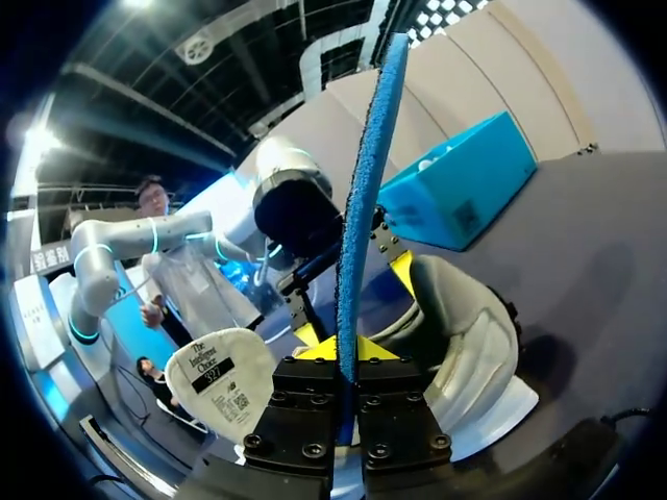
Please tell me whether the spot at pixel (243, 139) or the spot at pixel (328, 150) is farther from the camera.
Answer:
That would be the spot at pixel (243, 139).
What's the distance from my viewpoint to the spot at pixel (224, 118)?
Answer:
About 3.96 m from the camera.
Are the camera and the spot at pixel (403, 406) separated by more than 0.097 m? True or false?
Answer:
false
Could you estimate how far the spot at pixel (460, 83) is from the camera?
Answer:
1.43 m, roughly.
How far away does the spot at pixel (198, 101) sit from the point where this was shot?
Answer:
Approximately 2.85 m.
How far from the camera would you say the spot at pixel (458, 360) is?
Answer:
0.09 m, roughly.
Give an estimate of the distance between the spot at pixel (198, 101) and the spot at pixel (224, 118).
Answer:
I get 1.14 m.
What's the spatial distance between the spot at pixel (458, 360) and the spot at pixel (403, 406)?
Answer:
Roughly 0.05 m.
